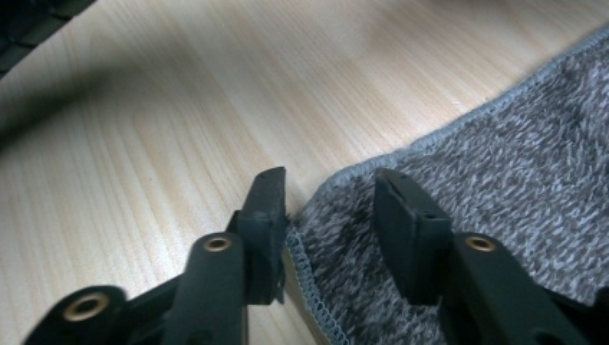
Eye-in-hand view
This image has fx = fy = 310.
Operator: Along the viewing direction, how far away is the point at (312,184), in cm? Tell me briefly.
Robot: Maybe 12.0 centimeters.
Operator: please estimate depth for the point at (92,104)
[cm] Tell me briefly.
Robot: 13.4 centimeters from the camera.
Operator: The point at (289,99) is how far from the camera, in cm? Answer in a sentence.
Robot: I'd estimate 13.6 centimeters.
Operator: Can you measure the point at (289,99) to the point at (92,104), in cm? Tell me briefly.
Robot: Best guess: 8.5 centimeters.
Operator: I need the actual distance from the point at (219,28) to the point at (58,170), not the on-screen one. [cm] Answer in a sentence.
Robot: My estimate is 9.5 centimeters.
